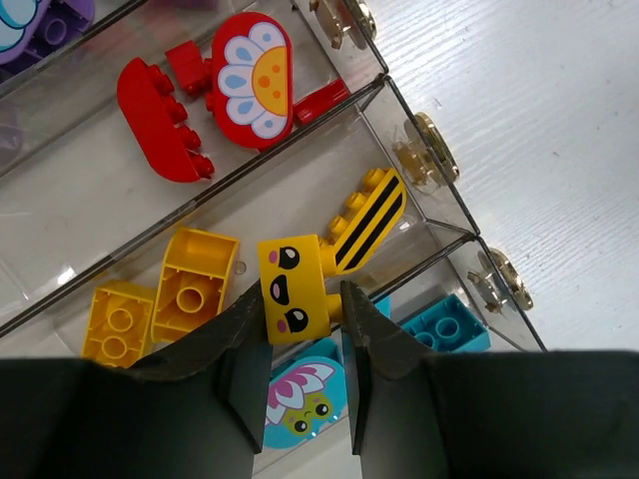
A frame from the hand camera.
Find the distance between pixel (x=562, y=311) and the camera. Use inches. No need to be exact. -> Approx. 10 inches
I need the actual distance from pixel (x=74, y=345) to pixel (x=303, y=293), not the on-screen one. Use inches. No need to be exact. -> Approx. 7 inches
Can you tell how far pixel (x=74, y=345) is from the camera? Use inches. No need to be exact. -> Approx. 9 inches
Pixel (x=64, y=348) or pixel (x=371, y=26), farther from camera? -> Pixel (x=64, y=348)
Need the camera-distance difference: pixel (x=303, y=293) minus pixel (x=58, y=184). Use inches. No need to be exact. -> Approx. -4 inches
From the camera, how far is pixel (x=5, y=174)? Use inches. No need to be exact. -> Approx. 9 inches
